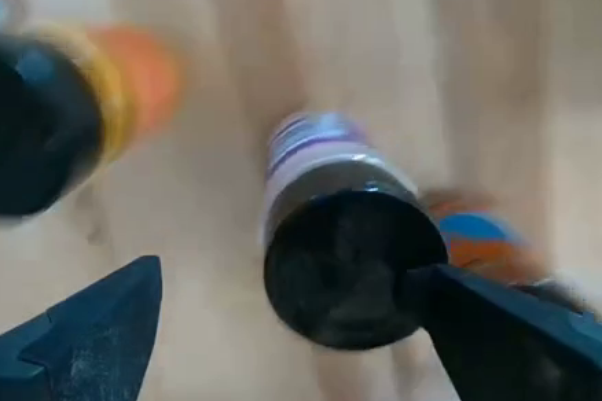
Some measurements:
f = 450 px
Left of the end effector or right of it, where's the orange jar at column 7, row 107?
left
Sideways adjustment for the purple-labelled jar at column 338, row 246? A rough figure will do.
right: 1 cm
